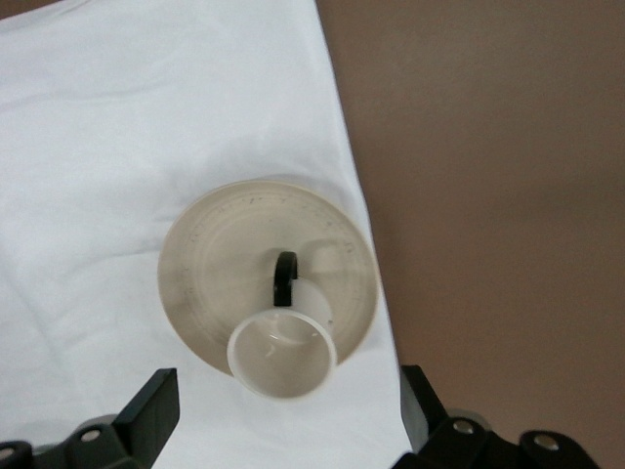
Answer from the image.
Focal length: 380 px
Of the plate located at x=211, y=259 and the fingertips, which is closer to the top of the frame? The plate located at x=211, y=259
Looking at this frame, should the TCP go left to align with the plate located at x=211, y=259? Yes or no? Yes
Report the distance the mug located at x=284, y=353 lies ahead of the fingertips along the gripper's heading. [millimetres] ~235 millimetres
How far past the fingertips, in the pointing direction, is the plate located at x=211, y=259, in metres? ~0.238 metres
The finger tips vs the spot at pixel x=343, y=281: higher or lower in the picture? Lower
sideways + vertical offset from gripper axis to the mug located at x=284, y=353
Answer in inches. Left by 0.8 inches, down by 3.7 inches
